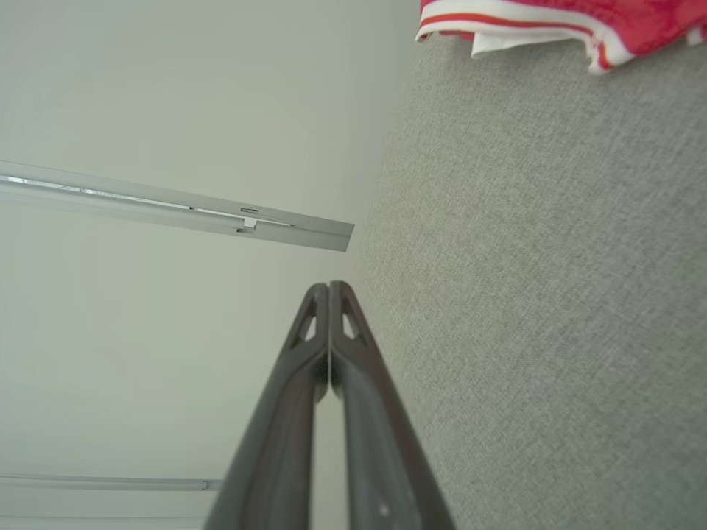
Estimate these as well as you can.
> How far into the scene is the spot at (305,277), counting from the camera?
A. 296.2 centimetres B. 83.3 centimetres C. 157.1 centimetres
B.
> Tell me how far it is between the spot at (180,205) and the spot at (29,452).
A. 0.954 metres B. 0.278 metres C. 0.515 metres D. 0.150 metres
A.
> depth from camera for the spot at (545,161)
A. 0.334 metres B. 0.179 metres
B.
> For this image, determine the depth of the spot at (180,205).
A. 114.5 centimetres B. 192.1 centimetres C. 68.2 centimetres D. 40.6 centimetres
C.
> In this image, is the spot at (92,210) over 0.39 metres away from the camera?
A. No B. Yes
B.
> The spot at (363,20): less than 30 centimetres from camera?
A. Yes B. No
B.
